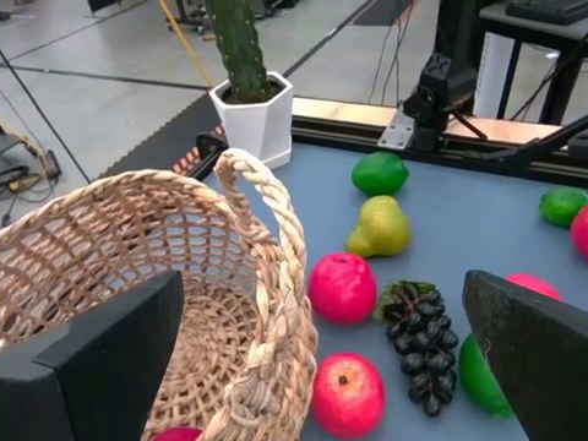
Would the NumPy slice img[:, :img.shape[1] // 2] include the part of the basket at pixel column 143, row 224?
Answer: Yes.
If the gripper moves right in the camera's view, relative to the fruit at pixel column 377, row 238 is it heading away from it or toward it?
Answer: Toward it.
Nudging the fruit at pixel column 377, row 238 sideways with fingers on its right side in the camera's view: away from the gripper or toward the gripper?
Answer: Toward the gripper.
